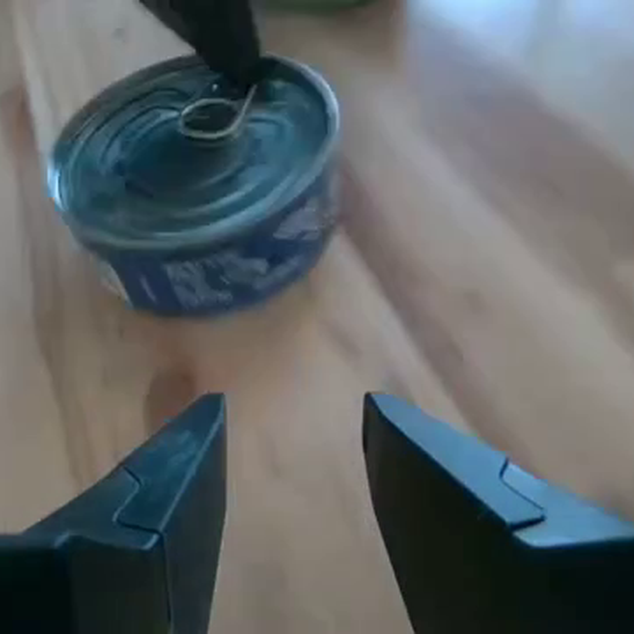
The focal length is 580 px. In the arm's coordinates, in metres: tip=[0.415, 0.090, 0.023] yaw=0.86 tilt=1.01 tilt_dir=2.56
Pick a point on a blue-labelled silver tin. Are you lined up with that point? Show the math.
Blue-labelled silver tin: at (196, 210)
Spot straight below the gripper: (324, 480)
Gap right in the image ≈ -0.025 m
Gap up in the image ≈ 0.060 m
Image right, in the arm's axes = (cos(yaw), sin(yaw)) = (cos(0.86), sin(0.86)) = (0.652, 0.758)
Image up, in the arm's axes = (-sin(yaw), cos(yaw)) = (-0.758, 0.652)
Move = gap right × image right + gap up × image up = -0.025 × (0.652, 0.758) + 0.060 × (-0.758, 0.652) = (-0.062, 0.020) m
Target = tip + move = (0.415, 0.090) + (-0.062, 0.020) = (0.353, 0.110) m
Length of the move = √((-0.062)² + 0.020²) = 0.065 m
Lined up (within 0.02 m)? 0.065 ≥ 0.02, so no
